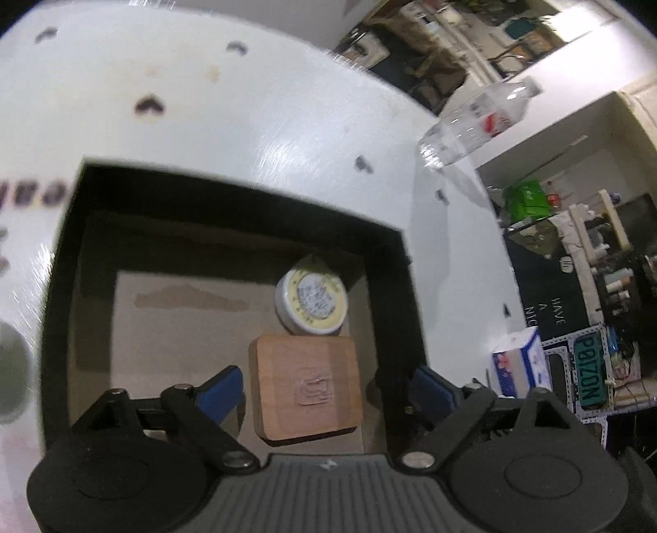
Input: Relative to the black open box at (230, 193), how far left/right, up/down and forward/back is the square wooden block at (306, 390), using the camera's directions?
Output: 0.037 meters to the right, then 0.110 meters down, then 0.034 meters forward.
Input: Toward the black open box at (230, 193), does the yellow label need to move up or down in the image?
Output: Up.
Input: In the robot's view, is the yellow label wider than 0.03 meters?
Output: Yes.
